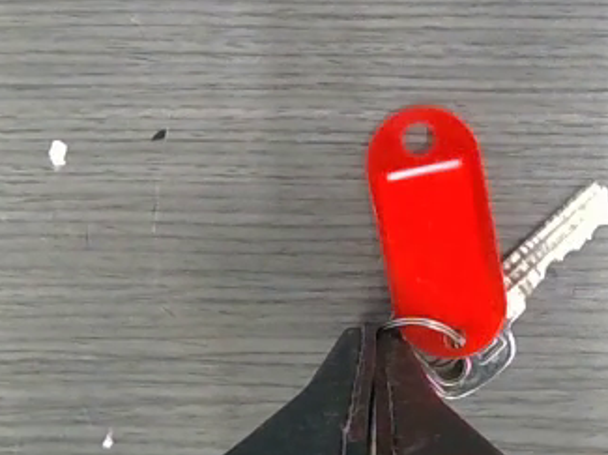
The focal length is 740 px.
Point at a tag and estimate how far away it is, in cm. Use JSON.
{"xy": [431, 205], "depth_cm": 14.0}
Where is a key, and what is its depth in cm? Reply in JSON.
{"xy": [567, 231], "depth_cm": 14.7}
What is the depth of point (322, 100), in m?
0.14
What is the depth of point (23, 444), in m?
0.16
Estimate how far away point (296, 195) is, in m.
0.14
